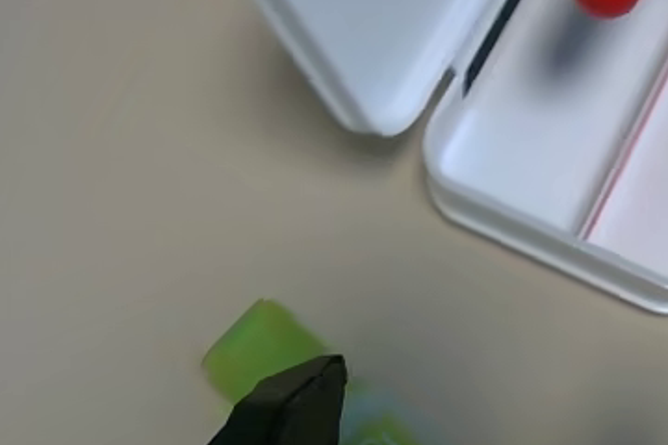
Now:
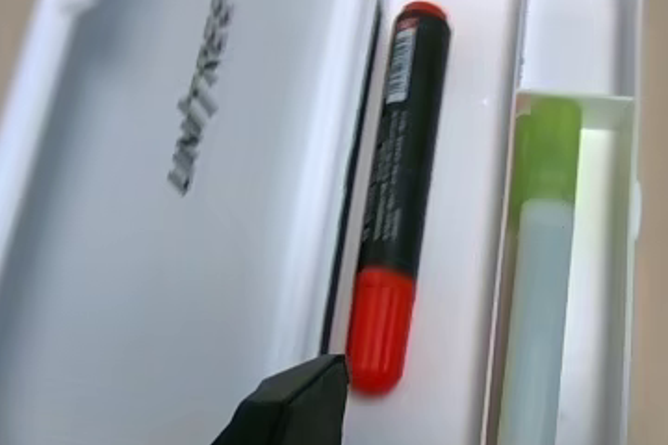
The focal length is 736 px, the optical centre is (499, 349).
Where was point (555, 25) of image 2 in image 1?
out of view
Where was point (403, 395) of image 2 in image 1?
[555, 107]
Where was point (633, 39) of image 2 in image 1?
out of view
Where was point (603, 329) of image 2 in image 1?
out of view
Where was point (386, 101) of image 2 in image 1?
out of view
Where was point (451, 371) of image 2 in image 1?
[609, 102]
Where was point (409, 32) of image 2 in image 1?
out of view
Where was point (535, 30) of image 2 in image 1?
out of view
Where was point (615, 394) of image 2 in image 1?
out of view
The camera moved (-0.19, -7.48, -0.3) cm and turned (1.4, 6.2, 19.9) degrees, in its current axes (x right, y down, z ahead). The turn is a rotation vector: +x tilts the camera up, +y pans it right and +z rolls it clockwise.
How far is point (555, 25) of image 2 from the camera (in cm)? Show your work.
Match in image 1: out of view, so can't triangulate
Estimated depth ≈ 25.3 cm
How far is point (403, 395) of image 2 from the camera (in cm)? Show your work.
Match in image 1: (555, 107)
Lens distortion: small
Corrected for the turn = (555, 107) rotated by (-1.4, -6.2, -19.9) degrees = (394, 135)
Disparity in y = 135 - 395 = -260 px
Pixels from centre = 135 - 349 = -214 px
Depth = (focal length * move down - pixels from centre * move ahead) / disparity = (736 * (-7.48) - (-214) * (-0.3)) / (-260) = (-5505.28 - 64.2) / (-260) = -5569.48 / (-260) = 21.4 cm
